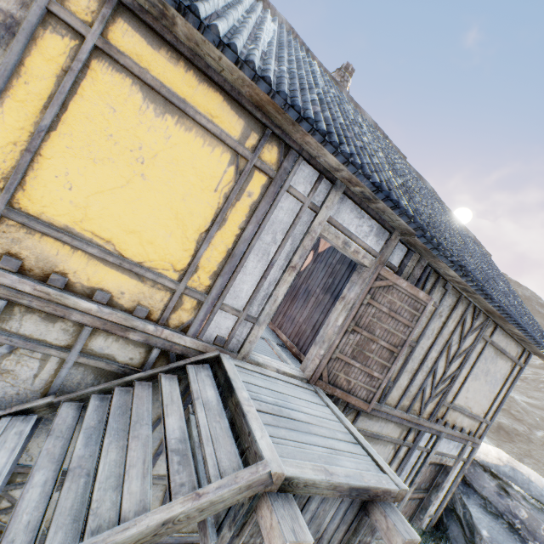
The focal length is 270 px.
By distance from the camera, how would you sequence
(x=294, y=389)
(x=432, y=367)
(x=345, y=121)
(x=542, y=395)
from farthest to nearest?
(x=542, y=395) → (x=432, y=367) → (x=345, y=121) → (x=294, y=389)

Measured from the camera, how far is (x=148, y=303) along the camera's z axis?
3.21 metres

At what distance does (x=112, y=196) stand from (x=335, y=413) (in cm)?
384

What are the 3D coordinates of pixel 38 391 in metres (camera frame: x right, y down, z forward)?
(-2.53, 1.30, 2.95)

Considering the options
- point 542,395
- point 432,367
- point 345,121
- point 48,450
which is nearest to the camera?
point 48,450

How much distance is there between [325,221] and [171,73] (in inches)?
96.3

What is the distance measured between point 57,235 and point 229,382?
7.59ft

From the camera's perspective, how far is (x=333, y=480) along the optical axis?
233 centimetres

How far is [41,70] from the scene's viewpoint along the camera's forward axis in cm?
239

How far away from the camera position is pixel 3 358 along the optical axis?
9.05ft

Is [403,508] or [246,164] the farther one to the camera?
[403,508]

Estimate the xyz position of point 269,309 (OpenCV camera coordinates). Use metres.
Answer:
(-0.03, 0.53, 3.80)

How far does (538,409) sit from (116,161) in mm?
56672

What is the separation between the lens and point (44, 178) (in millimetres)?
2576

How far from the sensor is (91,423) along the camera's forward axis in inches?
104

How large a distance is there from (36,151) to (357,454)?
446 cm

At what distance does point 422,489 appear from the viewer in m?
7.01

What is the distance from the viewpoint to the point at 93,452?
2.37m

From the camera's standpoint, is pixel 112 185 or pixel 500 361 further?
pixel 500 361

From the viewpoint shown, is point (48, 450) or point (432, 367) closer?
point (48, 450)

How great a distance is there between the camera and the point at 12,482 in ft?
10.1

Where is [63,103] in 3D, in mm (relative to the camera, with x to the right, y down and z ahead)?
(-1910, -1545, 2490)

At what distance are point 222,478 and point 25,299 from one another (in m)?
2.51
